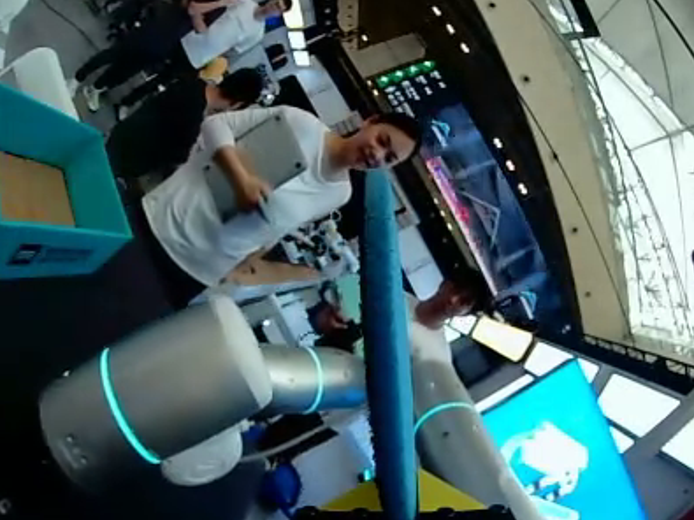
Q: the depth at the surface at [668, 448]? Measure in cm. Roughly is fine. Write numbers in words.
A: One hundred sixty-three centimetres
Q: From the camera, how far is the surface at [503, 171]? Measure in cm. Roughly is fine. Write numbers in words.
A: Six hundred sixty-six centimetres
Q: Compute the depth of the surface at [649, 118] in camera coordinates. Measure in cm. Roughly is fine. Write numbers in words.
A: Four hundred fifteen centimetres
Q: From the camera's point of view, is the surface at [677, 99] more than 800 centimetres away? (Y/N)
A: N
